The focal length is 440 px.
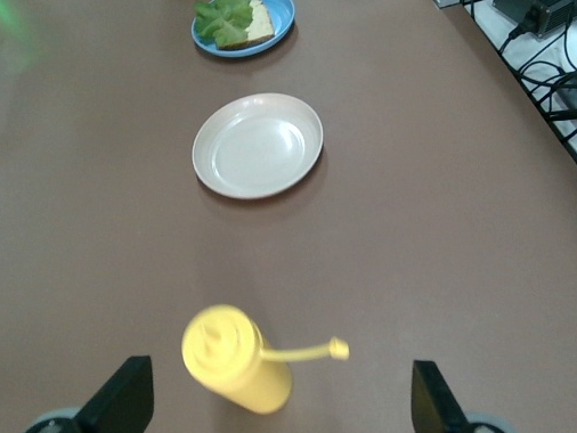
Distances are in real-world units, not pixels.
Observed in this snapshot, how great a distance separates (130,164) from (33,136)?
0.220m

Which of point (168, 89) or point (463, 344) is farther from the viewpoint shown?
point (168, 89)

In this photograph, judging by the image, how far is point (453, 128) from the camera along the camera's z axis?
632mm

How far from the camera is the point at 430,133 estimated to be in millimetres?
634

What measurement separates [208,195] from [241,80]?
24.2cm

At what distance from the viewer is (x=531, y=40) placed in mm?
697

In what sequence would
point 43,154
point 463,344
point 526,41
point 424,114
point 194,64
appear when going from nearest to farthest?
point 463,344 → point 424,114 → point 526,41 → point 43,154 → point 194,64

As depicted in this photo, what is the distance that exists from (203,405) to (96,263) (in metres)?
0.258

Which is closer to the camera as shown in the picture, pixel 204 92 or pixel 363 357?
pixel 363 357

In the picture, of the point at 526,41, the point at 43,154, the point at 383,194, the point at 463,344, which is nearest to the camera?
the point at 463,344

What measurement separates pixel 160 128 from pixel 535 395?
0.649 meters

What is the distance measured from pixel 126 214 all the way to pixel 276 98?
28.9cm

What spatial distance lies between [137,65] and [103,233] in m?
0.368

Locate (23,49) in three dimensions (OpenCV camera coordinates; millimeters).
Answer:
(-555, -350, 945)

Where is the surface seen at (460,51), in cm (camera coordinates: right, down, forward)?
(28.6, -27.5, 71.2)

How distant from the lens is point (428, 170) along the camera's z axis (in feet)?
1.975

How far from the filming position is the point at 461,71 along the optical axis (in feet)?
2.259

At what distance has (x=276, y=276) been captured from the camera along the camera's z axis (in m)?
0.562

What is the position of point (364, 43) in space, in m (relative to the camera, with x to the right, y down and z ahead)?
(0.134, -0.304, 0.764)

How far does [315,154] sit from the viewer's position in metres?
0.629

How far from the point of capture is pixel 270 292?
55.2cm

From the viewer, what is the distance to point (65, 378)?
546 mm

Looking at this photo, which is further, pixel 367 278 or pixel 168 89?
pixel 168 89
